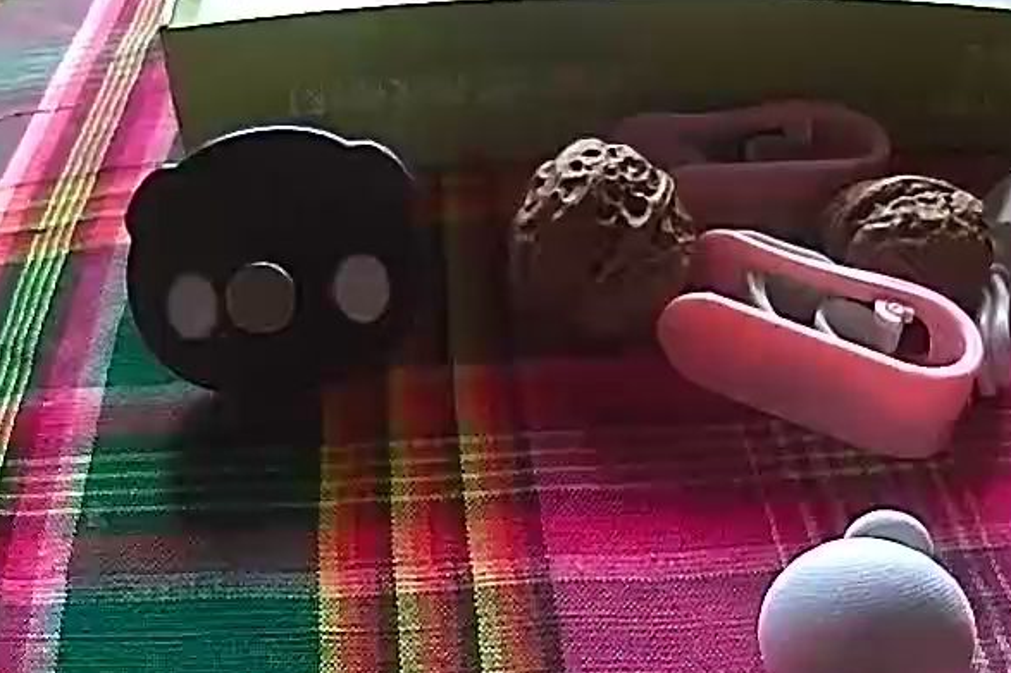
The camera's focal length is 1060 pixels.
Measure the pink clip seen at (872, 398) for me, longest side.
2 inches.
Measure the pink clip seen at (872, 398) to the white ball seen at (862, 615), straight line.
2 inches.
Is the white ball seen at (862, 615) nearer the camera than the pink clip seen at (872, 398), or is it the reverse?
The white ball.
